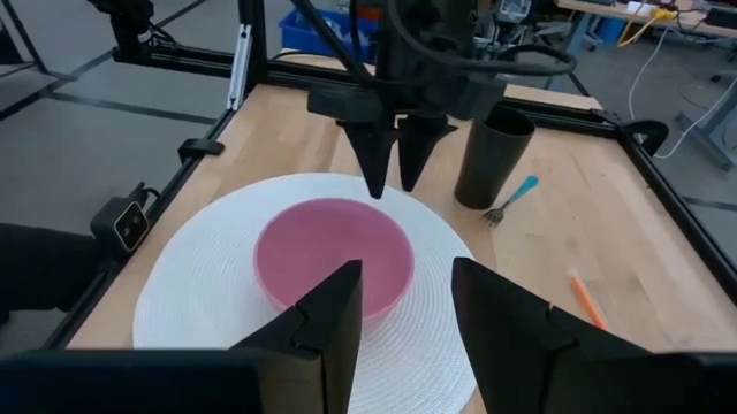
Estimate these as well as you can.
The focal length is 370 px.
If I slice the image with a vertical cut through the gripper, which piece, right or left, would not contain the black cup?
Left
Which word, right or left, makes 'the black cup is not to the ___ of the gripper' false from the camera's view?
Right
